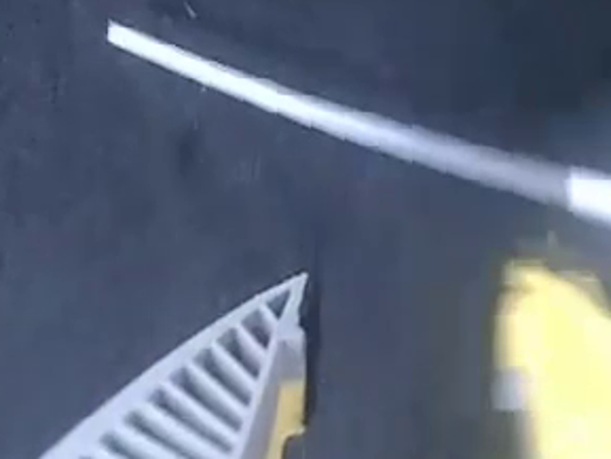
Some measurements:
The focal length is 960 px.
Determine the distance from pixel (411, 396) to pixel (242, 453). (Unit: millimetres) about 84 millimeters
How far does the camera sit from pixel (242, 453)? (Unit: millimetres) about 100 millimeters
How far from the camera would you say pixel (68, 354) is? (Unit: millimetres) about 189 millimeters
Find the distance between pixel (286, 166) and the camera. (Unit: millimetres) about 174 millimeters
From pixel (68, 354), how far is pixel (263, 261)? (Unit: millimetres) about 42 millimeters
Checking: how far is pixel (244, 235) from my camera right now? (Unit: millimetres) about 178 millimeters
More than 310 millimeters between the camera and pixel (411, 396)? no
